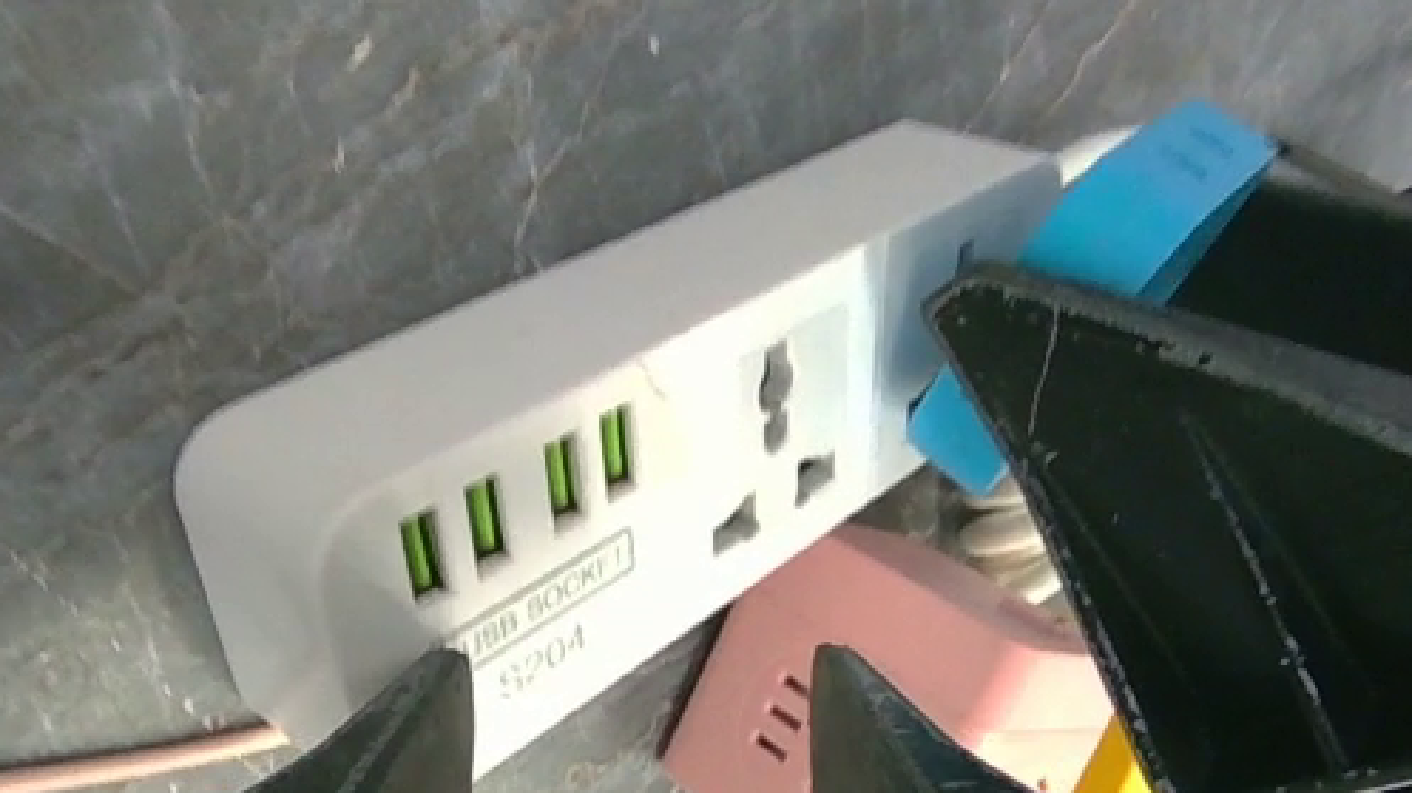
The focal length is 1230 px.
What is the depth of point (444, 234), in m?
0.17
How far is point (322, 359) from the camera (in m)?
0.16
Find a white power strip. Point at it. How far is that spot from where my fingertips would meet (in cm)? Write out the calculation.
Where the fingertips would meet: pixel (633, 670), depth: about 14.9 cm
White power strip: pixel (509, 490), depth: about 14.6 cm
Ahead = object depth - fingertip depth = 14.6 - 14.9 = -0.3 cm
Right of the fingertips: about -1.5 cm
Down from the fingertips: about -2.2 cm
Straight-line distance = sqrt(ahead^2 + right^2 + down^2) = sqrt((-0.3)^2 + (-1.5)^2 + (-2.2)^2) = 2.7 cm
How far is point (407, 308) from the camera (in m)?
0.17
